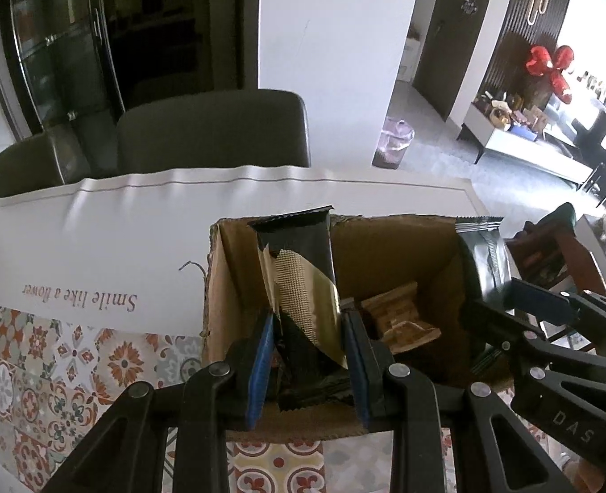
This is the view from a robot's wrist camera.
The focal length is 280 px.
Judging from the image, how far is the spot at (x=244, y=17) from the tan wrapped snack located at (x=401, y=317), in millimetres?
1093 mm
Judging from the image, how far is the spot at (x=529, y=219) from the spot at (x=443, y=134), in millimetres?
1054 mm
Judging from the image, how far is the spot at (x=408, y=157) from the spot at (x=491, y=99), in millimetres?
924 mm
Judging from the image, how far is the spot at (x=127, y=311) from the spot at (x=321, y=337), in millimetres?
296 mm
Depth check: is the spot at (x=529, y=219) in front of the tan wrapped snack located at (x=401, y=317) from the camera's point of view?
no
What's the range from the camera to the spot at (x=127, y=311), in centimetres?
29 cm
